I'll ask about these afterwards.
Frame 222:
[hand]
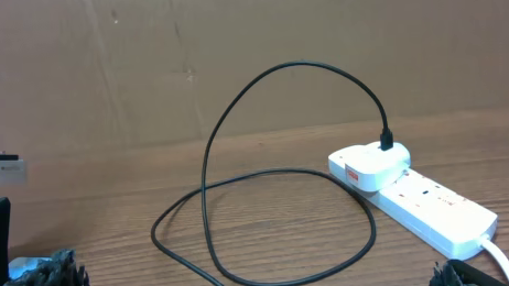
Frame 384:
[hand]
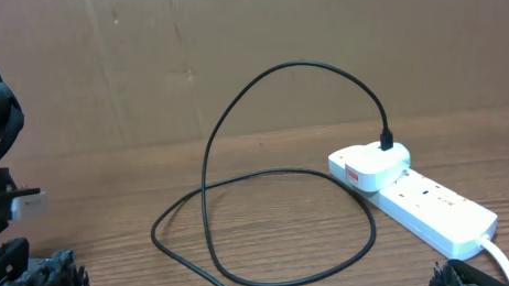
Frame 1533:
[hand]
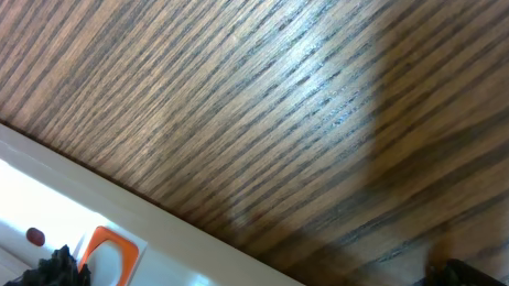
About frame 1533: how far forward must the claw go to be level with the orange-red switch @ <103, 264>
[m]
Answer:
0.006 m
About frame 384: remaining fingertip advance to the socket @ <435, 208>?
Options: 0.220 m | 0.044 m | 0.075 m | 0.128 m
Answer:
0.220 m
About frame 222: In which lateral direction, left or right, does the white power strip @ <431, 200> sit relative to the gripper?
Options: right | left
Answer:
right
